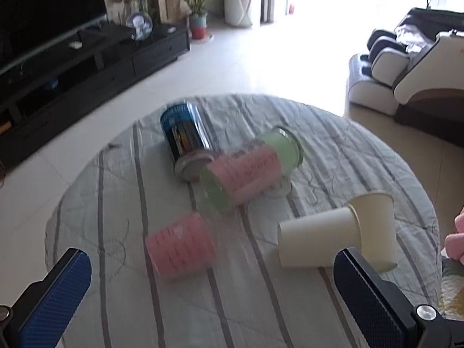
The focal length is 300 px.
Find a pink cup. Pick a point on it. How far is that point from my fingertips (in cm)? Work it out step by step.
Where the fingertips would meet: at (209, 242), depth: about 13.1 cm
Pink cup: at (181, 248), depth: about 29.0 cm
Ahead = object depth - fingertip depth = 29.0 - 13.1 = 15.9 cm
Right of the fingertips: about -2.9 cm
Down from the fingertips: about 5.0 cm
Total distance = sqrt(ahead^2 + right^2 + down^2) = sqrt(15.9^2 + (-2.9)^2 + 5.0^2) = 16.9 cm
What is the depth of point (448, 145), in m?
1.431
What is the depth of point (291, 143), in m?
0.378
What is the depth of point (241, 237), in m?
0.351
